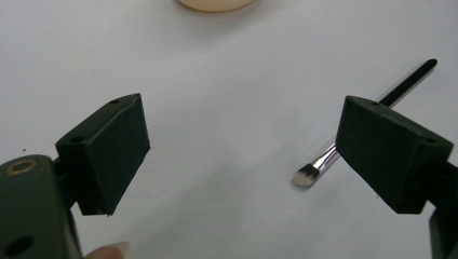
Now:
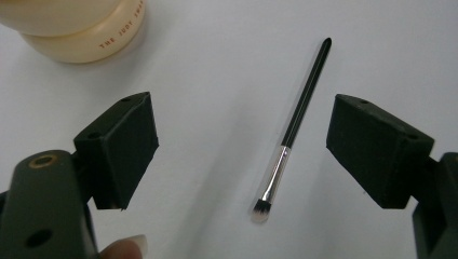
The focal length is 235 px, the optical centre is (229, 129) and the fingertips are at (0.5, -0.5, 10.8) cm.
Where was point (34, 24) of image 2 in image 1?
out of view
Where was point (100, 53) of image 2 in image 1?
[217, 5]
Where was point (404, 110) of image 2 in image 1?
out of view
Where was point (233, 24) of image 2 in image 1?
[336, 23]
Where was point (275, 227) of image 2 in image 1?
[321, 197]
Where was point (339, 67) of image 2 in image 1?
[439, 87]
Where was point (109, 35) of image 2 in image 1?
out of view
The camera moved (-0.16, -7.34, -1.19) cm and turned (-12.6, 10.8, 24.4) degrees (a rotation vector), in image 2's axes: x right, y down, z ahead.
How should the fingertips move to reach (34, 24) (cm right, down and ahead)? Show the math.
Same point in image 1: out of view, so can't triangulate
Estimated depth: about 14.9 cm
Right of the camera: about -12.5 cm
Down from the camera: about -6.8 cm
From the fingertips = (right, down, depth) - fingertips = (-12.5, -6.8, 14.9) - (0.5, -0.5, 10.8) = (-13.0, -6.3, 4.1) cm
Between the fingers? no
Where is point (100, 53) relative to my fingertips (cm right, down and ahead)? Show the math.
Same point in image 1: (217, 5)
Lens distortion: small
Without the rotation = (217, 5) rotated by (12.6, -10.8, -24.4) degrees = (93, -48)
Shift in y = -48 - 53 = -101 px
Pixels from centre = -48 - 129 = -177 px
Depth = (focal length * move down - pixels from centre * move ahead) / shift = (235 * (-7.34) - (-177) * (-1.19)) / (-101) = (-1724.9 - 210.63) / (-101) = -1935.53 / (-101) = 19.2 cm
Right of the camera = (x - centre x) * depth / focal length = (100 - 229) * 19.2 / 235 = -10.5 cm
Down from the camera = (y - centre y) * depth / focal length = (53 - 129) * 19.2 / 235 = -6.2 cm
From the fingertips = (right, down, depth) - fingertips = (-10.5, -6.2, 19.2) - (0.5, -0.5, 10.8) = (-11.0, -5.7, 8.4) cm
Between the fingers? no
